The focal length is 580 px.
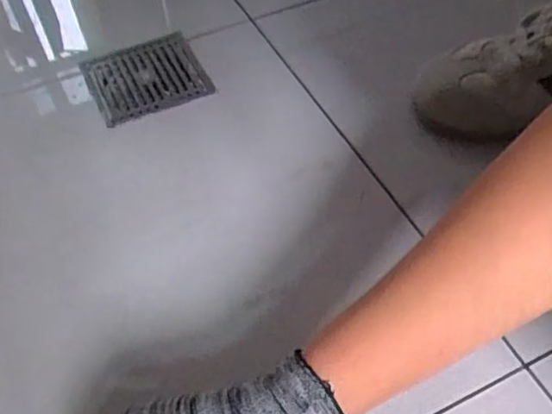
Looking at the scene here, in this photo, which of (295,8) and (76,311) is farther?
(295,8)

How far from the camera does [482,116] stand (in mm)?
449

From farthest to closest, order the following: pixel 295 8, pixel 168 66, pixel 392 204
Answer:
pixel 295 8, pixel 168 66, pixel 392 204

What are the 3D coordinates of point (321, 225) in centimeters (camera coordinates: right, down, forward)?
(3.3, 1.3, 41.5)

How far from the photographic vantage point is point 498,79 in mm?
436

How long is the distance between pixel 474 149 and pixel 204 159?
215 mm

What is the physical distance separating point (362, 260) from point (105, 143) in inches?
9.07

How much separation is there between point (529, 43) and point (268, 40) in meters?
0.235

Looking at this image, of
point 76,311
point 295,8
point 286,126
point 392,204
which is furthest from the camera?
point 295,8

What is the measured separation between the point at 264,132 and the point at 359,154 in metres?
0.083

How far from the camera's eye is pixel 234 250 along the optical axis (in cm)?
40.8

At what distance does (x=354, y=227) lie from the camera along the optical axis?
41.0 cm

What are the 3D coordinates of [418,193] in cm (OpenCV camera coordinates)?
(10.9, -1.0, 44.0)

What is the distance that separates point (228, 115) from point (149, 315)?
19.5 centimetres

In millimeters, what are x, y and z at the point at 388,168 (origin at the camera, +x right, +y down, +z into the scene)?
(88, -30, 452)

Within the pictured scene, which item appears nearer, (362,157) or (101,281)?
(101,281)

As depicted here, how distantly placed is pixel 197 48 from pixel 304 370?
37.4cm

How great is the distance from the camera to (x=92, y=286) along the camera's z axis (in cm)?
39.5

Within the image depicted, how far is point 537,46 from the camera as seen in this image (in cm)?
43.4

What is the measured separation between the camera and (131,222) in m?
0.423

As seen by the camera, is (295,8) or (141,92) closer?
(141,92)

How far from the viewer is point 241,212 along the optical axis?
1.404 feet

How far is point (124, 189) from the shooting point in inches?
17.25
